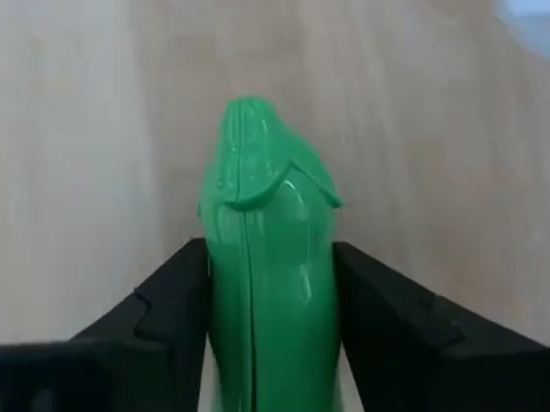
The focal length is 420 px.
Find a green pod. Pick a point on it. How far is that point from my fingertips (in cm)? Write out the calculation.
Where the fingertips would meet: pixel (279, 264), depth ≈ 11.0 cm
Green pod: pixel (269, 199), depth ≈ 8.4 cm
Forward = object depth - fingertip depth = 8.4 - 11.0 = -2.6 cm
Right of the fingertips ≈ -0.4 cm
Down from the fingertips ≈ -1.7 cm
Total distance = √(forward² + right² + down²) = √((-2.6)² + (-0.4)² + (-1.7)²) = 3.1 cm
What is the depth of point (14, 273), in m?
0.121
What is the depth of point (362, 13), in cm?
11.6
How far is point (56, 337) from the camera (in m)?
0.120
